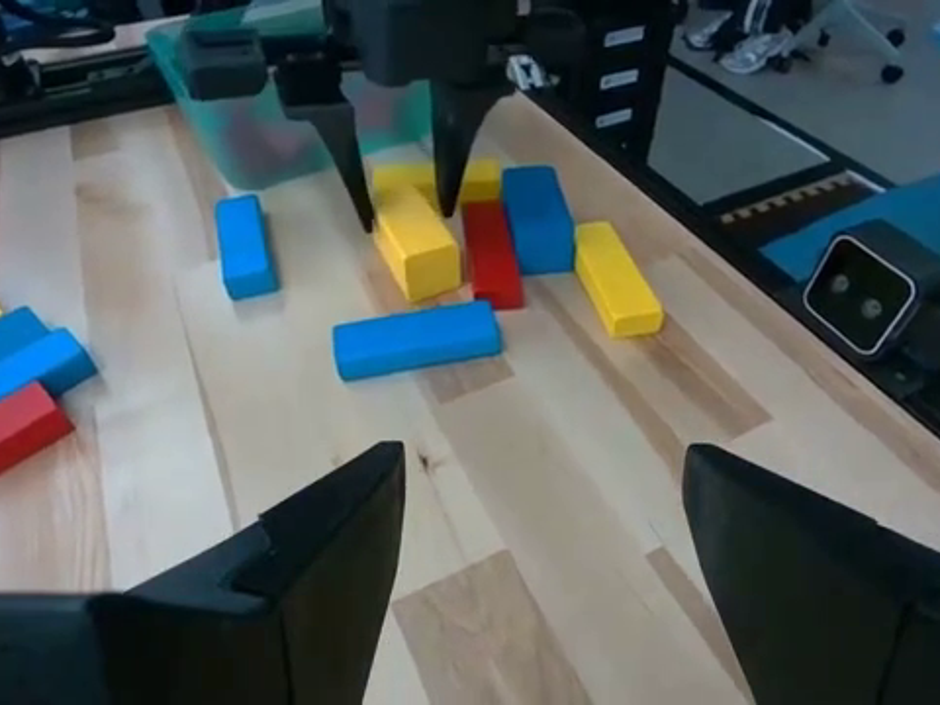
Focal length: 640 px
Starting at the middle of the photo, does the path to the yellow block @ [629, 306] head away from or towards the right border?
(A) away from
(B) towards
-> (B)
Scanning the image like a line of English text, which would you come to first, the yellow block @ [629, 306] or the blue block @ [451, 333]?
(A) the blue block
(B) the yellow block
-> (A)
